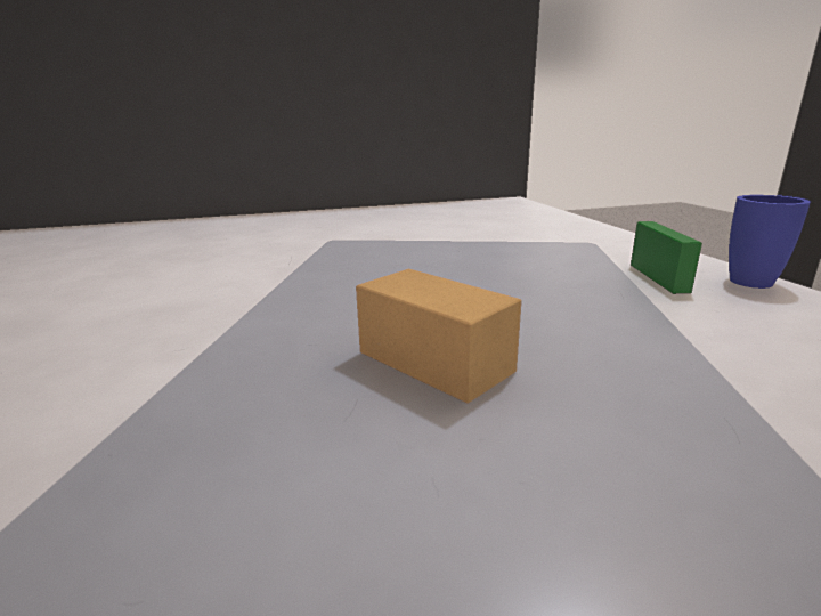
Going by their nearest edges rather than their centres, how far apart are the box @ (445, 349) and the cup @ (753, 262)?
approximately 24.2 cm
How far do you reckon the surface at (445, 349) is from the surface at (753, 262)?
approximately 29.0 cm
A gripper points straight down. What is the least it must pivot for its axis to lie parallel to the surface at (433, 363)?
approximately 0°
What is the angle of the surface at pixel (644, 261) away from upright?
approximately 0°
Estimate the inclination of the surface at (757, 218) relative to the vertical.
approximately 2°
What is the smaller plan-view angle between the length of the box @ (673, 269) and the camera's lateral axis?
approximately 90°
